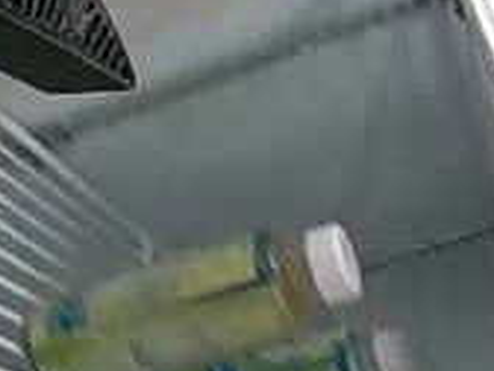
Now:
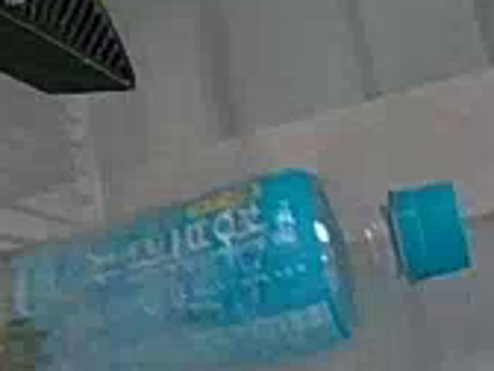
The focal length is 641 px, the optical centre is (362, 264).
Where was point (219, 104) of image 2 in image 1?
out of view
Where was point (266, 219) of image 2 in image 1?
out of view
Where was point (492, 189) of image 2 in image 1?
out of view
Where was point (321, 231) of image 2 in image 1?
out of view
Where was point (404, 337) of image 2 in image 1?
out of view
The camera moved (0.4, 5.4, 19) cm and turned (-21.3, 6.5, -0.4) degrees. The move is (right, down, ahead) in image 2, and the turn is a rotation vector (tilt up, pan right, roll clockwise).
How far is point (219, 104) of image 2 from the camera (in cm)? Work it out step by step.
In image 1: out of view, so can't triangulate
Depth ≈ 41.0 cm
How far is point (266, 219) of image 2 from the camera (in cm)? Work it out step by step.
In image 1: out of view, so can't triangulate
Depth ≈ 19.4 cm
